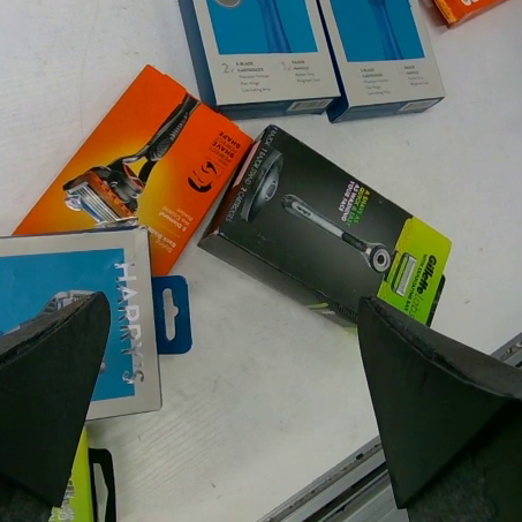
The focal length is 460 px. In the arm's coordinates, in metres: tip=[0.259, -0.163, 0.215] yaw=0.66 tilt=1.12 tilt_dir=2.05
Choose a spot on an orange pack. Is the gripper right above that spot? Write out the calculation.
Orange pack: at (161, 156)
Spot straight below the gripper: (164, 321)
Gap right in the image ≈ -0.004 m
Gap up in the image ≈ 0.121 m
Image right, in the arm's axes = (cos(yaw), sin(yaw)) = (cos(0.66), sin(0.66)) = (0.790, 0.613)
Image up, in the arm's axes = (-sin(yaw), cos(yaw)) = (-0.613, 0.790)
Move = gap right × image right + gap up × image up = -0.004 × (0.790, 0.613) + 0.121 × (-0.613, 0.790) = (-0.077, 0.093) m
Goal = tip + move = (0.259, -0.163) + (-0.077, 0.093) = (0.182, -0.070) m
Distance to move = √((-0.077)² + 0.093²) = 0.121 m
Lined up (within 0.02 m)? 0.121 ≥ 0.02, so no
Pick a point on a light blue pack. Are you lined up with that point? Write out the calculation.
Light blue pack: at (256, 37)
Spot straight below the gripper: (164, 321)
Gap right in the image ≈ 0.065 m
Gap up in the image ≈ 0.228 m
Image right, in the arm's axes = (cos(yaw), sin(yaw)) = (cos(0.66), sin(0.66)) = (0.790, 0.613)
Image up, in the arm's axes = (-sin(yaw), cos(yaw)) = (-0.613, 0.790)
Move = gap right × image right + gap up × image up = 0.065 × (0.790, 0.613) + 0.228 × (-0.613, 0.790) = (-0.088, 0.220) m
Goal = tip + move = (0.259, -0.163) + (-0.088, 0.220) = (0.171, 0.057) m
Distance to move = √((-0.088)² + 0.220²) = 0.237 m
Lined up (within 0.02 m)? 0.237 ≥ 0.02, so no
